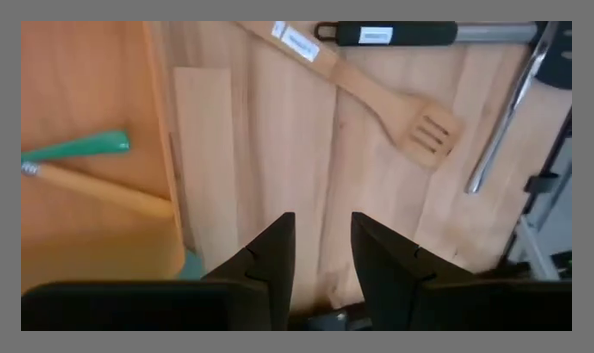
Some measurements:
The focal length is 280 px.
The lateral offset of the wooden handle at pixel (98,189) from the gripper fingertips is 16.7cm to the left.
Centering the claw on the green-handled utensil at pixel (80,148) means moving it 16.8cm to the left and 0.8cm up.
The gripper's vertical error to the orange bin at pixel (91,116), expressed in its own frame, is 2.9cm up.
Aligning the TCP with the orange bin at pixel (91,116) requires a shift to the left.
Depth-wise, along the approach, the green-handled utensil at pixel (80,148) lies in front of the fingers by 9.8cm.
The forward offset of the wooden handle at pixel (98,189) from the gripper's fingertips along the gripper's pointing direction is 10.3cm.
